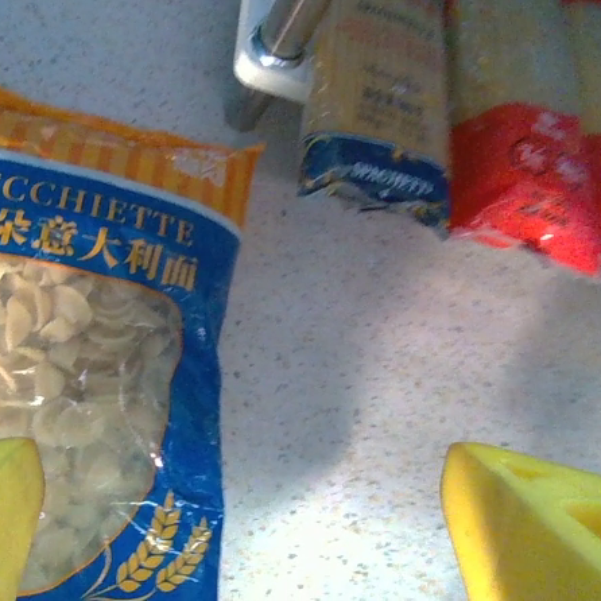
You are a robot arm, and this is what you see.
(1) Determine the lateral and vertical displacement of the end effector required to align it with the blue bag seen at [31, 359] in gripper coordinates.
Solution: left: 8.4 cm, down: 5.2 cm
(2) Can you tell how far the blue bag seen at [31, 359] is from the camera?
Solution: 20.9 cm
